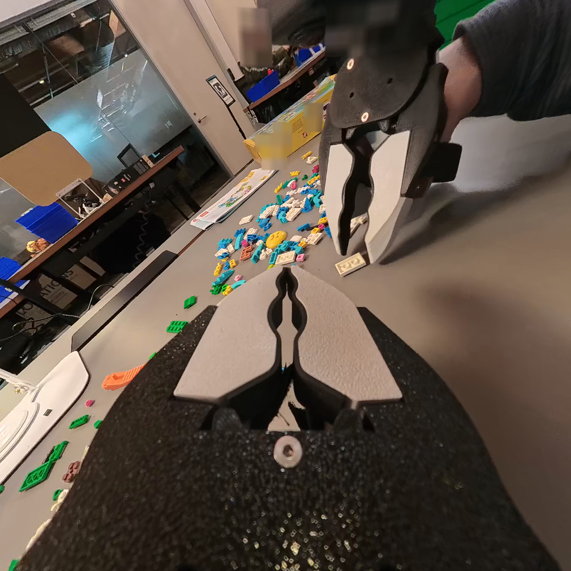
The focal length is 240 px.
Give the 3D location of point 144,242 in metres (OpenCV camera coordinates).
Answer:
(-0.911, -0.279, 1.547)

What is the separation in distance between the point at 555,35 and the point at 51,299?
171.31 inches

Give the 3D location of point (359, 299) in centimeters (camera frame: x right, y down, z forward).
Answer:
(5.8, 1.1, 19.0)

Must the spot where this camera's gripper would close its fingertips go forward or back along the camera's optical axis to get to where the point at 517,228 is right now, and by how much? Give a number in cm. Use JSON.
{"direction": "forward", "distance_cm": 1.9}

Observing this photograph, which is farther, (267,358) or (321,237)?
(321,237)

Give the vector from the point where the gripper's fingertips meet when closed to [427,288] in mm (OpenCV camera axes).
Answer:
(99, 12, 23)

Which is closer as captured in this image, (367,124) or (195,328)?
(195,328)

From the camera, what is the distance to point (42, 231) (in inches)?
52.72

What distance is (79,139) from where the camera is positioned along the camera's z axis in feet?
9.440

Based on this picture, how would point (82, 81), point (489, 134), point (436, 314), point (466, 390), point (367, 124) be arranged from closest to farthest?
point (466, 390), point (436, 314), point (367, 124), point (489, 134), point (82, 81)

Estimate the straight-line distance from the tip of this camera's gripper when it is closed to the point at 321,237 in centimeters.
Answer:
14.0

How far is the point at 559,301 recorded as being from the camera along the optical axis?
0.125 meters

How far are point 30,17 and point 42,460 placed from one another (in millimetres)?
4343

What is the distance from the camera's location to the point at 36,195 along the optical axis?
1.202 m

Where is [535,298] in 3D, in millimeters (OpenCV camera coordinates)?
(137, 7, 131)

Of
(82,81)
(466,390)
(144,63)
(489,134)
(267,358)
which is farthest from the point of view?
(144,63)

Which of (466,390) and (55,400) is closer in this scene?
(466,390)

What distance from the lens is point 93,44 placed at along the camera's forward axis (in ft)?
9.146

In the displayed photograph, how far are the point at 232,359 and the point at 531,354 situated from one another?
0.469ft

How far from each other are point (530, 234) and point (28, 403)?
0.614m

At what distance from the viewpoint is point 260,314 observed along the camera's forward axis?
9.2 centimetres

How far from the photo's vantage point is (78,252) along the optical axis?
135.6 centimetres

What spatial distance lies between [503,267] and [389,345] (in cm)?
12.9

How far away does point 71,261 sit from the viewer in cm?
134.9

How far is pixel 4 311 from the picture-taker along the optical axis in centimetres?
118.7

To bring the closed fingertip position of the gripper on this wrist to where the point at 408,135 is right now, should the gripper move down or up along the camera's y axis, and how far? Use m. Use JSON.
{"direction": "up", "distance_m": 0.087}

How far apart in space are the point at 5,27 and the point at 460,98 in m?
4.338
